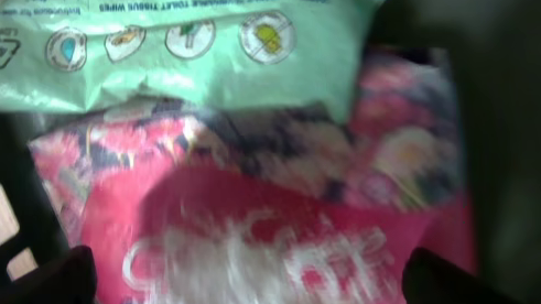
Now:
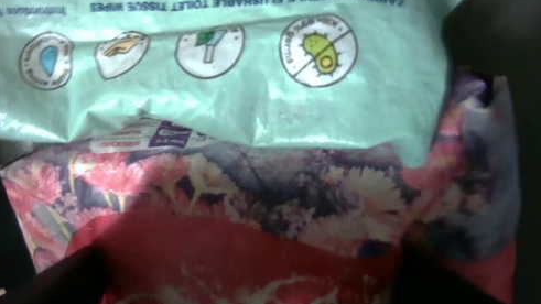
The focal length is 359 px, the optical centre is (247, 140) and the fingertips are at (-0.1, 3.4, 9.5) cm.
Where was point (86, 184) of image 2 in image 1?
[101, 147]
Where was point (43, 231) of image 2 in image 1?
[67, 191]
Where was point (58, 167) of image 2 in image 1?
[77, 136]
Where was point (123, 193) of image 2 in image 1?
[132, 151]
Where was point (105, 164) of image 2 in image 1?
[116, 129]
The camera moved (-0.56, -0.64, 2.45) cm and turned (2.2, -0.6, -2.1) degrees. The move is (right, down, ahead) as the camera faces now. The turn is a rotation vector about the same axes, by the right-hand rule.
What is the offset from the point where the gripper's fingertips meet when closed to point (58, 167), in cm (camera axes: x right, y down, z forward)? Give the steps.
Same point in image 1: (77, 136)
Lens distortion: small
Without the rotation = (77, 136) rotated by (-2.2, 0.6, 2.1) degrees = (82, 144)
Shift in x = 82 - 58 = 24 px
Pixels from centre = 82 - 247 = -165 px
Depth = (focal length * move right - pixels from centre * move ahead) / shift = (359 * (-0.56) - (-165) * 2.45) / 24 = (-201.04 - (-404.25)) / 24 = 203.21 / 24 = 8.5 cm
Right of the camera = (x - centre x) * depth / focal length = (58 - 247) * 8.5 / 359 = -4.5 cm
Down from the camera = (y - centre y) * depth / focal length = (167 - 140) * 8.5 / 359 = 0.6 cm
Offset = (right, down, depth) - fingertips = (-4.5, 0.6, 8.5) - (-0.1, 3.4, 9.5) = (-4.4, -2.8, -1.0) cm
Between the fingers? no
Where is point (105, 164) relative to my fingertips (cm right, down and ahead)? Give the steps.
Same point in image 1: (116, 129)
Lens distortion: small
Without the rotation = (116, 129) rotated by (-2.2, 0.6, 2.1) degrees = (121, 138)
Shift in y = 138 - 164 = -26 px
Pixels from centre = 138 - 140 = -2 px
Depth = (focal length * move down - pixels from centre * move ahead) / shift = (359 * (-0.64) - (-2) * 2.45) / (-26) = (-229.76 - (-4.9)) / (-26) = -224.86 / (-26) = 8.6 cm
Right of the camera = (x - centre x) * depth / focal length = (105 - 247) * 8.6 / 359 = -3.4 cm
Down from the camera = (y - centre y) * depth / focal length = (164 - 140) * 8.6 / 359 = 0.6 cm
Offset = (right, down, depth) - fingertips = (-3.4, 0.6, 8.6) - (-0.1, 3.4, 9.5) = (-3.3, -2.8, -0.9) cm
Between the fingers? no
